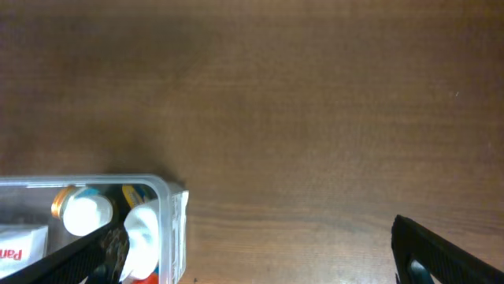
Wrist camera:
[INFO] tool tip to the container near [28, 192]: 35.8 cm.
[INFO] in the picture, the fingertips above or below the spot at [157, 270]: Above.
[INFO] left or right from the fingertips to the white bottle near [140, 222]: Left.
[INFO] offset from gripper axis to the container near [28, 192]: Left 28.0 cm / down 12.0 cm.
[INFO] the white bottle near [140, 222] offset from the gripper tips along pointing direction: 9.3 cm.
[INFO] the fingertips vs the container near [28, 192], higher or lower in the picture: Lower.
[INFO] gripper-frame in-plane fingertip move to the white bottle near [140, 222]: Left 9.2 cm / down 7.9 cm.
